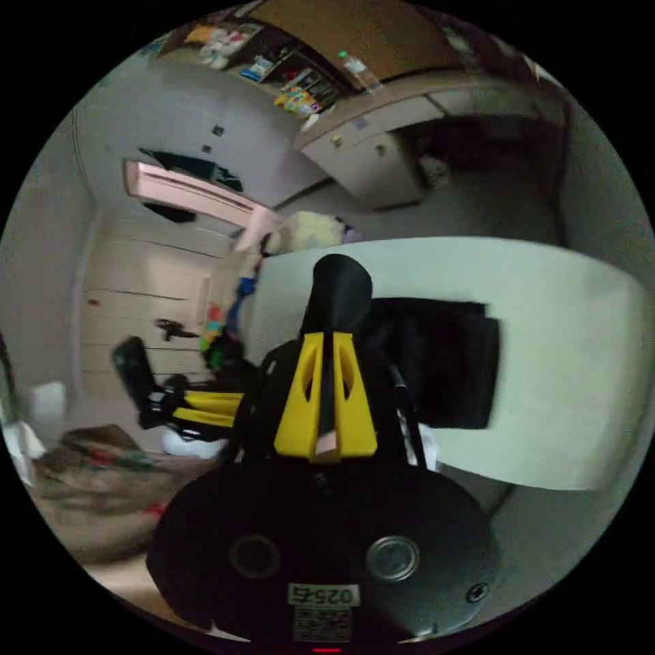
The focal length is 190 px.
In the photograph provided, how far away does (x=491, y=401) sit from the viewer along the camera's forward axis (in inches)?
10.31

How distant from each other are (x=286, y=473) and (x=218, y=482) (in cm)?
2.2

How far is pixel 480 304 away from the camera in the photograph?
0.311 metres

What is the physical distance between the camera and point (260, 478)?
0.044 metres

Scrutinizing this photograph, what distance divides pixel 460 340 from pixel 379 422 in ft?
1.125

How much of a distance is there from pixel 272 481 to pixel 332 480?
0.017 meters

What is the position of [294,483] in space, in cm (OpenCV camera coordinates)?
(-0.8, 4.2, 4.3)

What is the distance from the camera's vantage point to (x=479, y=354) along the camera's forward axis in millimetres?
292

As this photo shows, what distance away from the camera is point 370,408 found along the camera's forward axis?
0.235 ft

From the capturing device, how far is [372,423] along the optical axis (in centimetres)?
6.6

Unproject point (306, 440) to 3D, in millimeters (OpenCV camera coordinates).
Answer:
(-6, 37, 60)

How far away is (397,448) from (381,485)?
0.018m

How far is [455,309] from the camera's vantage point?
33.1 cm

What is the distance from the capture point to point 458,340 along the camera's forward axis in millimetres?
312
